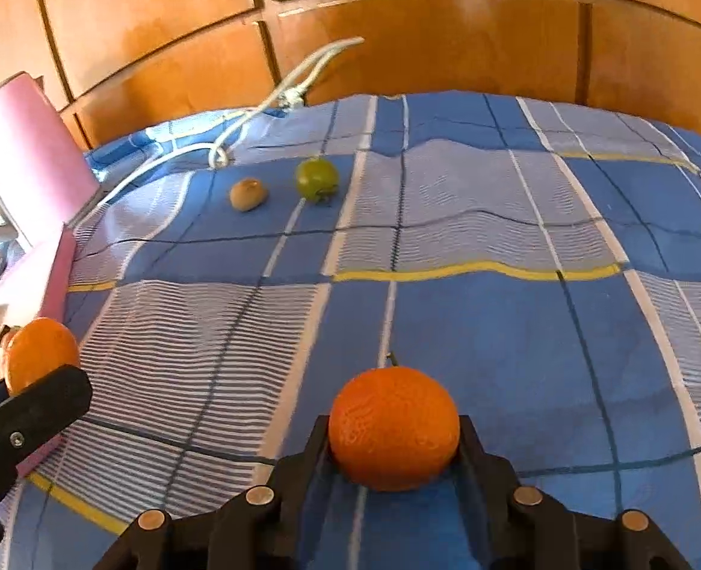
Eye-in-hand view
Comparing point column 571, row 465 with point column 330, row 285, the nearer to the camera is point column 571, row 465.
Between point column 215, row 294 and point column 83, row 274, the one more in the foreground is point column 215, row 294.
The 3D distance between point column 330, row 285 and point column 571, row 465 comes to 148 millimeters.
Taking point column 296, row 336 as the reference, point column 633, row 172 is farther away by 58 millimeters.
